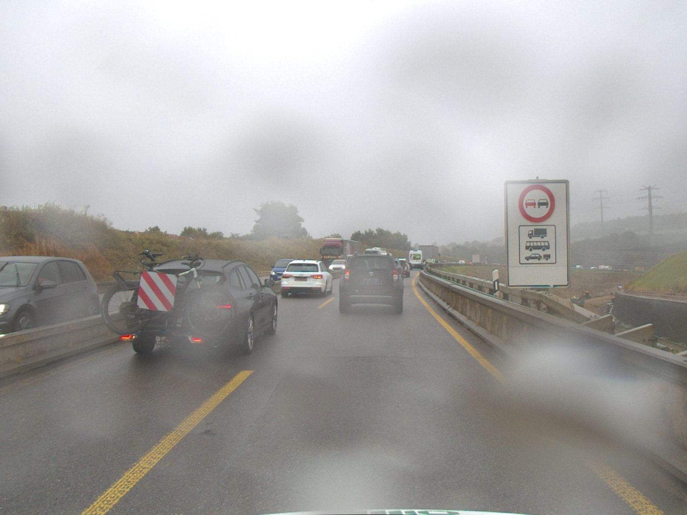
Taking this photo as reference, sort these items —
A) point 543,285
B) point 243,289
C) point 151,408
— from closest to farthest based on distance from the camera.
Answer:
point 151,408, point 243,289, point 543,285

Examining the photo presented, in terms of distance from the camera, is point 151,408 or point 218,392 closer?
point 151,408

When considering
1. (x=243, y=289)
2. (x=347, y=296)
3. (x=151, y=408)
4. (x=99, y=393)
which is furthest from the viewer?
(x=347, y=296)

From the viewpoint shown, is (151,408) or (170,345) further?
(170,345)

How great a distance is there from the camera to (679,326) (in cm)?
1259

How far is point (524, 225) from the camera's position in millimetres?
13370

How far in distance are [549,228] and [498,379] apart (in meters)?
2.96

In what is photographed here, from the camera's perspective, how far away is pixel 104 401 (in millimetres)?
8879

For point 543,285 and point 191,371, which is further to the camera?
point 543,285

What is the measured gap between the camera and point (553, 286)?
43.7 feet

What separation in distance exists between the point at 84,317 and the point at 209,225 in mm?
1918

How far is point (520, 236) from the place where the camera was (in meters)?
13.3

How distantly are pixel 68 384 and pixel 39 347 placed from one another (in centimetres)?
119

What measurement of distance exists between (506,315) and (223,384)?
20.8 feet

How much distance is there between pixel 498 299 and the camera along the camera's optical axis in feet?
44.3

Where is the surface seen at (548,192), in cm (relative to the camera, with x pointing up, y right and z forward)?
(120, 399, 1335)

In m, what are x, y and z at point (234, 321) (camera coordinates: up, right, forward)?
(-0.82, -1.45, 9.28)

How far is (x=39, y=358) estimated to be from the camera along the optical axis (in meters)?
9.40

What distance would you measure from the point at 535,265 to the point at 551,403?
629 cm

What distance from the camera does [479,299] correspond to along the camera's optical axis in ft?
44.4

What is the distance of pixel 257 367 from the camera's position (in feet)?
31.7

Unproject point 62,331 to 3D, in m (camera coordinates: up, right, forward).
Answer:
(-0.89, -3.51, 8.81)

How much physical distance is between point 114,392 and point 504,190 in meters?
8.07
